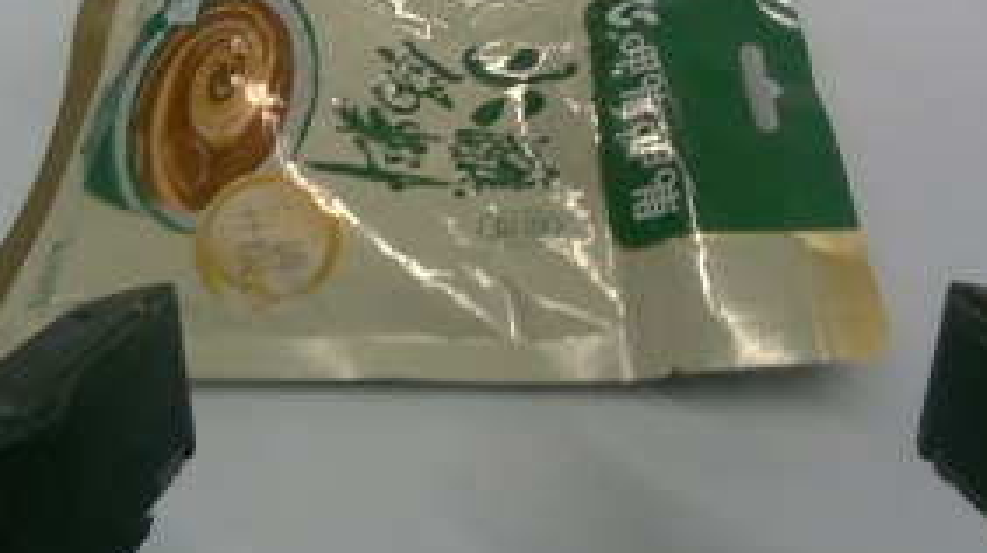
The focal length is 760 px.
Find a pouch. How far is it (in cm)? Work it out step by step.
Pixel: (449, 162)
Edge pixels: (30, 197), (832, 128)
Apparent size = sqrt((832 - 30)**2 + (197 - 128)**2) = 805 px
Actual size ~ 17.3 cm
Depth = focal length * actual size / apparent size = 760 * 17.3 / 805 = 16.3 cm
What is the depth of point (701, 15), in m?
0.17
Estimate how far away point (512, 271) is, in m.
0.15
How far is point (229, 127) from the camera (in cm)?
16.3
